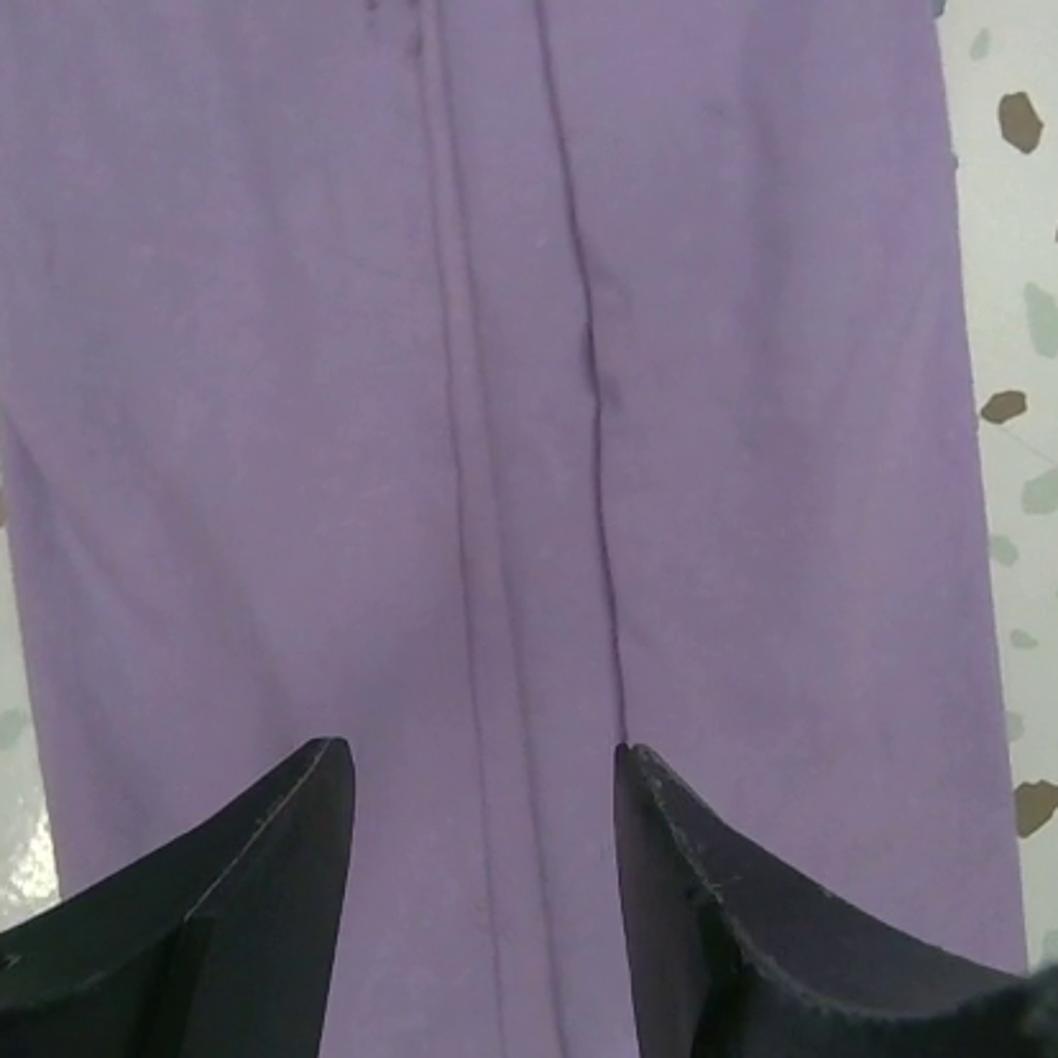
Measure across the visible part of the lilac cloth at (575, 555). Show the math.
Physical span ~ 24.7 cm
Endpoints: (21, 608), (982, 517)
Apparent span = sqrt((982 - 21)**2 + (608 - 517)**2) = 965 px
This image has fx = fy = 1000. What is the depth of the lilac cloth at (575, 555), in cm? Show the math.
Distance from the camera = focal length * physical span / apparent span = 1000 * 24.7 / 965 = 25.6 cm
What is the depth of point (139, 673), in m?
0.24
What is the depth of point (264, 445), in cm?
23.7
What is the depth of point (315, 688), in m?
0.24
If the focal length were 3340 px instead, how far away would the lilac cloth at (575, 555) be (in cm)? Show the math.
Distance from the camera = focal length * physical span / apparent span = 3340 * 24.7 / 965 = 85.5 cm
